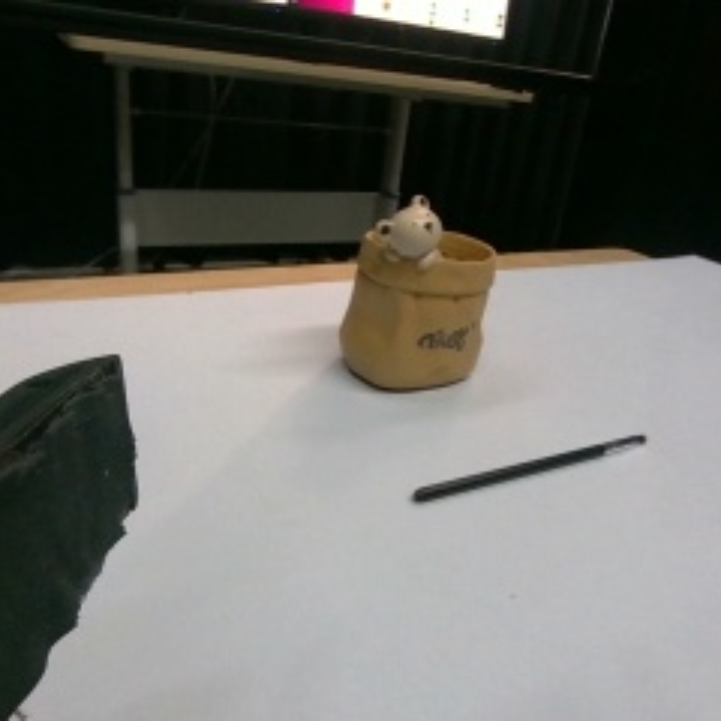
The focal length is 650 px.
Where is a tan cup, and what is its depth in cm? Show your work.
Pixel: (410, 331)
Edge pixels: (352, 298), (479, 321)
Span in the image = √((479 - 352)² + (321 - 298)²) = 129 px
Physical span ≈ 7.4 cm
Distance from the camera = focal length × physical span / span in the image = 650 × 7.4 / 129 = 37.3 cm
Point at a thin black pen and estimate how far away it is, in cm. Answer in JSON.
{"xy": [533, 467], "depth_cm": 31.4}
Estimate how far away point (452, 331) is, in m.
0.366
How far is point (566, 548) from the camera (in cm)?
26.8
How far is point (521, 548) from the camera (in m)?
0.265
